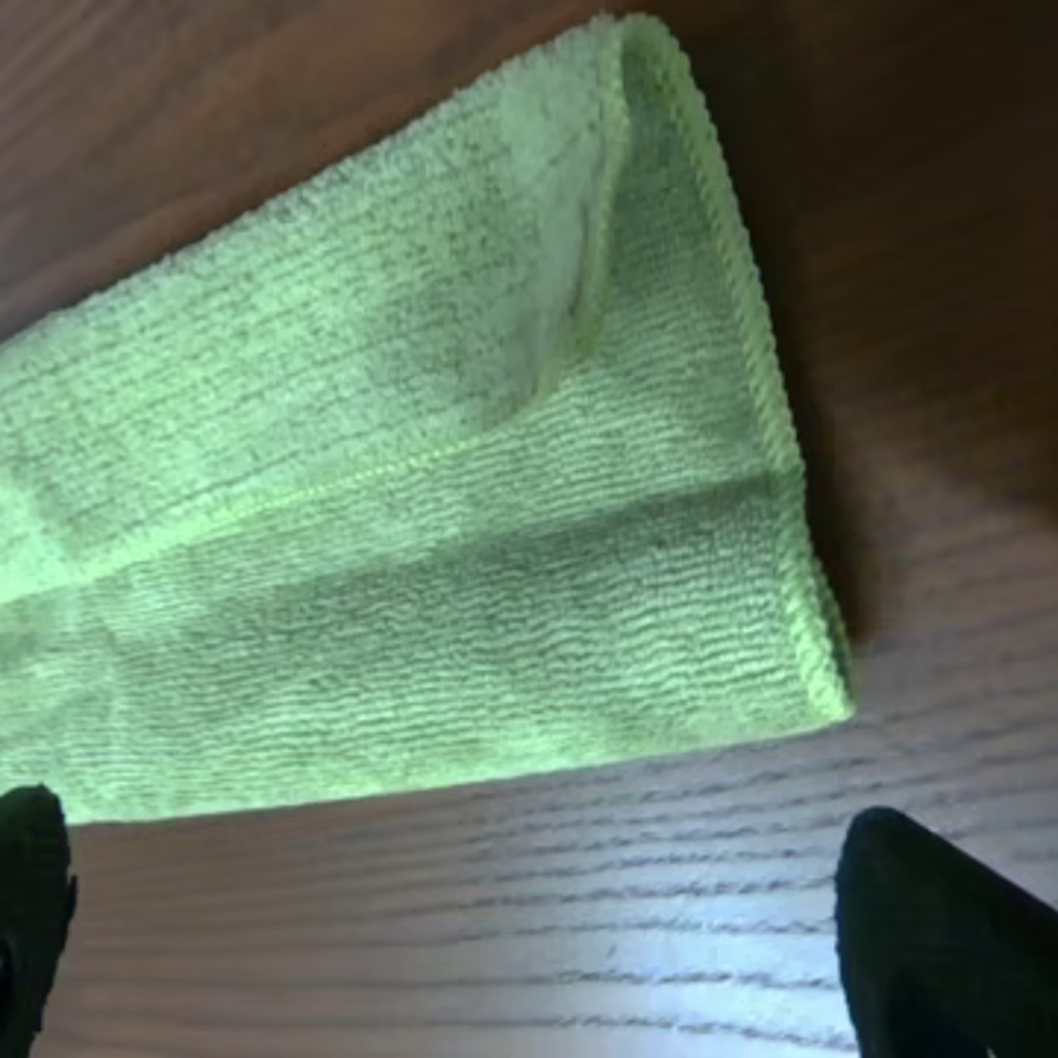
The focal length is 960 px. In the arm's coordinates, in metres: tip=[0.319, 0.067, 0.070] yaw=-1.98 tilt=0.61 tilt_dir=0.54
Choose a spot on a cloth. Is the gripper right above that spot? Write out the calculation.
Cloth: at (330, 530)
Where the gripper would land: (639, 727)
Error right in the picture ≈ -0.065 m
Error up in the picture ≈ 0.025 m
Picture right, in the arm's axes = (cos(yaw), sin(yaw)) = (cos(-1.98), sin(-1.98)) = (-0.398, -0.917)
Picture up, in the arm's axes = (-sin(yaw), cos(yaw)) = (0.917, -0.398)
Move = error right * picture right + error up * picture up = -0.065 * (-0.398, -0.917) + 0.025 * (0.917, -0.398) = (0.049, 0.050) m
Target = tip + move = (0.319, 0.067) + (0.049, 0.050) = (0.368, 0.117) m
Distance to move = sqrt(0.049^2 + 0.050^2) = 0.070 m
Lined up (within 0.02 m)? 0.070 >= 0.02, so no
